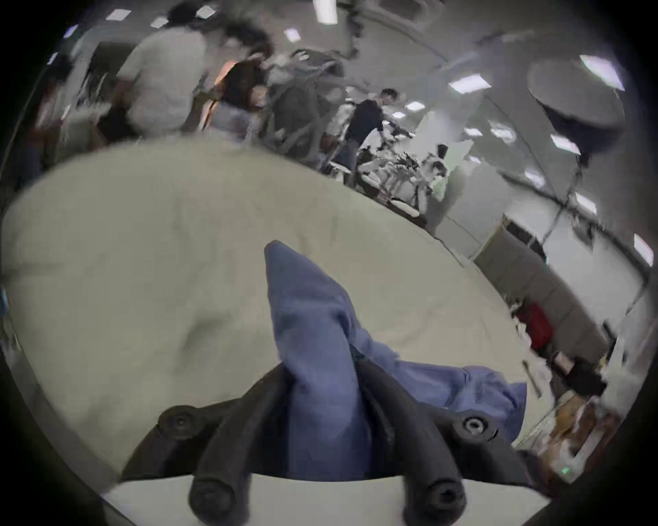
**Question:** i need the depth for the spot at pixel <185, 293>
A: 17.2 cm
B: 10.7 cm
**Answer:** A

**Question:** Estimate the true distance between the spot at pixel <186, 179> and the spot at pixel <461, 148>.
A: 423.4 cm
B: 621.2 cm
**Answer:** A

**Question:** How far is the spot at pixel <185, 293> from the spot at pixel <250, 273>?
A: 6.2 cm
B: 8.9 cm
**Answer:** B

